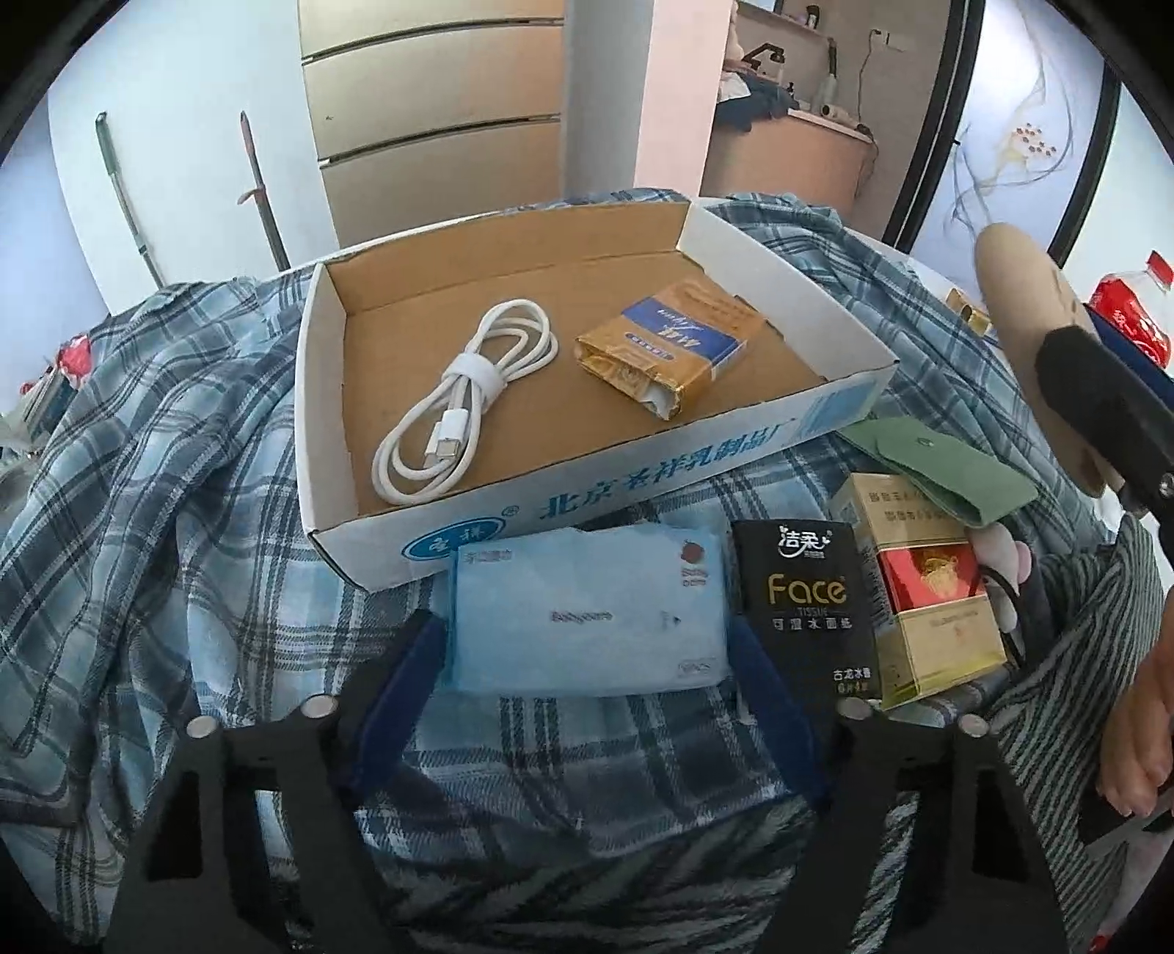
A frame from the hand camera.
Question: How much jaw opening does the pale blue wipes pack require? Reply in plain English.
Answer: Best guess: 4.3 cm.

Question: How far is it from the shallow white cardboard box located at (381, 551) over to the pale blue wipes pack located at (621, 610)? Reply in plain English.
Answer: Straight line: 6.7 cm.

